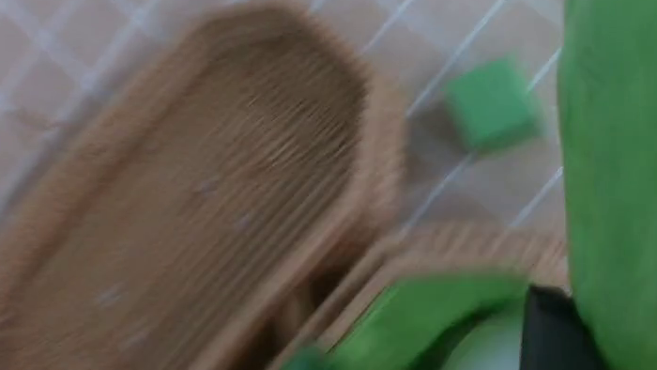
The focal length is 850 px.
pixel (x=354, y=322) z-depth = 302 mm
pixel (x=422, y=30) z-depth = 439 mm
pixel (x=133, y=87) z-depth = 459 mm
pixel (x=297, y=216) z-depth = 410 mm
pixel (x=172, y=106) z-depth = 444 mm
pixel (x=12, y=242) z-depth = 461 mm
